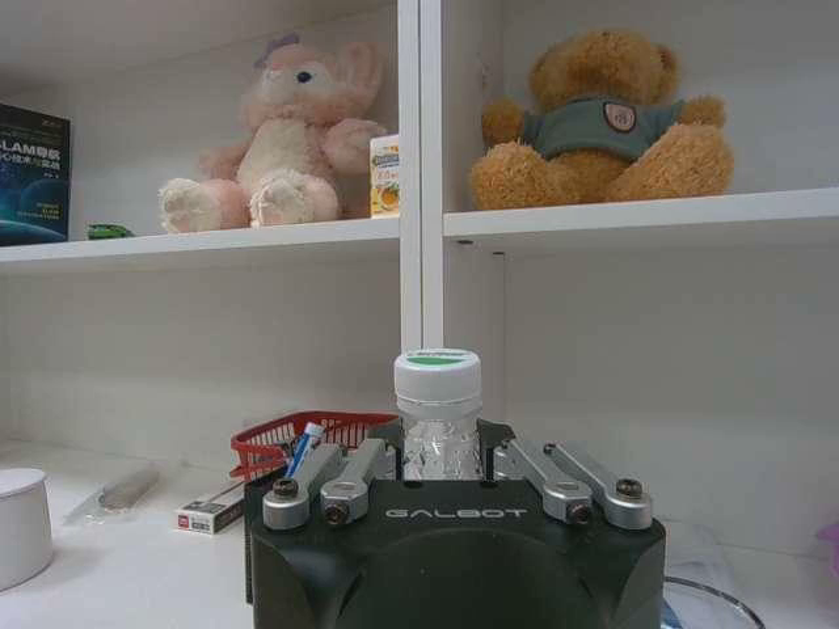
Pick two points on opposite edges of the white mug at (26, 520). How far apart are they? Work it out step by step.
True span ~ 10.8 cm
Edge pixels: (26, 468), (26, 581)
Span in pixels = 581 - 468 = 113 px
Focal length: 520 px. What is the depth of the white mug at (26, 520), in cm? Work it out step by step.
Depth = focal length * true span / span in pixels = 520 * 10.8 / 113 = 49.7 cm
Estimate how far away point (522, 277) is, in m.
0.634
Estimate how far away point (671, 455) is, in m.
0.580
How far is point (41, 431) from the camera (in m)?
0.987
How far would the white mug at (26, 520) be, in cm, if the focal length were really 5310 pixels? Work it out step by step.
Depth = focal length * true span / span in pixels = 5310 * 10.8 / 113 = 507.5 cm
